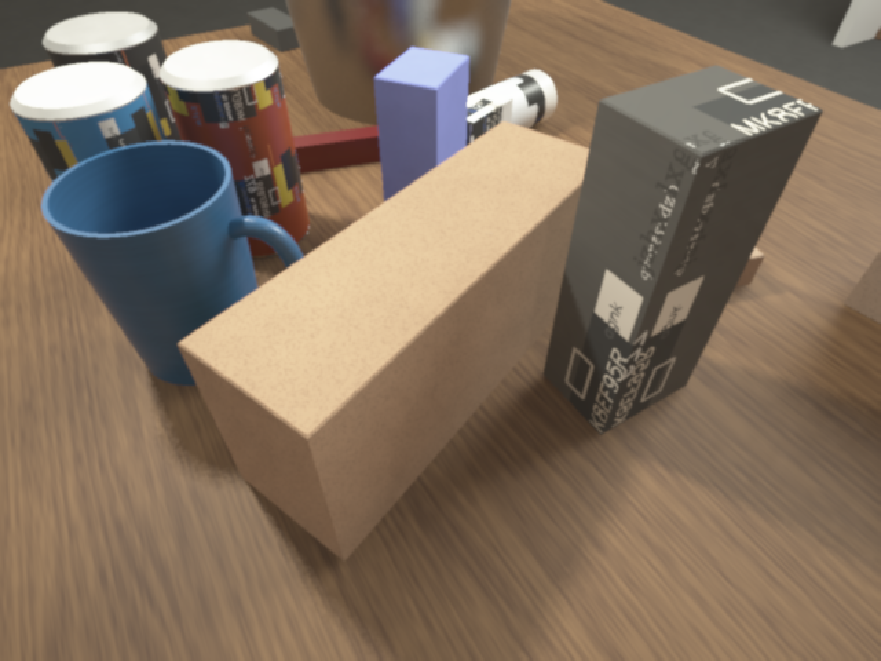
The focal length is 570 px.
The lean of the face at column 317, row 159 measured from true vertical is 0 deg.
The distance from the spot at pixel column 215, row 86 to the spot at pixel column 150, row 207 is 0.074 metres.
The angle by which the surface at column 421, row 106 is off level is 90 deg.
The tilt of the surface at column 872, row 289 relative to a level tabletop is 90 deg.
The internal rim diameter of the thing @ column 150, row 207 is 0.077 metres.
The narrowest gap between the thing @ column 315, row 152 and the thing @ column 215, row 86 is 0.046 metres.
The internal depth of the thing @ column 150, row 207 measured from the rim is 0.097 metres.
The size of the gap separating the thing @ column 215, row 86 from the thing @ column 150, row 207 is 0.032 metres.
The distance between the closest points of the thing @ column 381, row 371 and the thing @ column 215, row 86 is 0.111 metres.
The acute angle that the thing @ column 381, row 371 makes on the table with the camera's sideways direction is 53 deg.
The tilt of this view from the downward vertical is 44 deg.
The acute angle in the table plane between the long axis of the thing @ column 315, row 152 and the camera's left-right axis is 16 deg.
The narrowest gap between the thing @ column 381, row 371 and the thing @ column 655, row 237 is 0.016 metres.
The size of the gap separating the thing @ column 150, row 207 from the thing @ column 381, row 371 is 0.025 metres.
